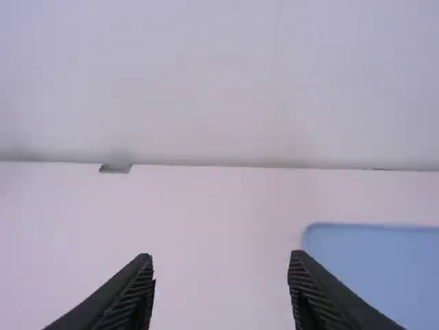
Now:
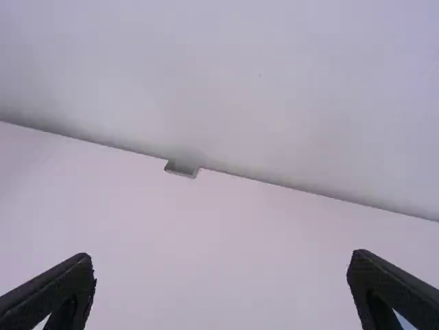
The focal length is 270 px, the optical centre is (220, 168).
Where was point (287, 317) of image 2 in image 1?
[215, 259]
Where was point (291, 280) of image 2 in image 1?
[217, 231]
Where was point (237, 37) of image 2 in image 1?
[134, 38]
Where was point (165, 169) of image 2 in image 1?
[100, 170]
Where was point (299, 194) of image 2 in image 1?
[223, 169]
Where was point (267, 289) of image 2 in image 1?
[196, 241]
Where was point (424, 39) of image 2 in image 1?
[267, 17]
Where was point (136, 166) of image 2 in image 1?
[71, 172]
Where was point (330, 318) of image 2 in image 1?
[252, 252]
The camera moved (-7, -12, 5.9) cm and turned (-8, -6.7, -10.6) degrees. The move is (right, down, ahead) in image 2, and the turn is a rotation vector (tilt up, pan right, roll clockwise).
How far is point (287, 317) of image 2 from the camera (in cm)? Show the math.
Match in image 1: (215, 259)
Lens distortion: small
With the camera's turn undone = (215, 259) rotated by (8, 6.7, 10.6) degrees = (233, 219)
Disparity in y = 219 - 317 = -98 px
Pixels from centre = 219 - 168 = 51 px
Depth = (focal length * move down - pixels from centre * move ahead) / disparity = (270 * (-12) - 51 * 5.9) / (-98) = (-3240 - 300.9) / (-98) = -3540.9 / (-98) = 36.1 cm
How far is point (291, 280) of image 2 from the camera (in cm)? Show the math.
Match in image 1: (217, 231)
Lens distortion: small
With the camera's turn undone = (217, 231) rotated by (8, 6.7, 10.6) degrees = (240, 194)
Disparity in y = 194 - 280 = -86 px
Pixels from centre = 194 - 168 = 26 px
Depth = (focal length * move down - pixels from centre * move ahead) / disparity = (270 * (-12) - 26 * 5.9) / (-86) = (-3240 - 153.4) / (-86) = -3393.4 / (-86) = 39.5 cm
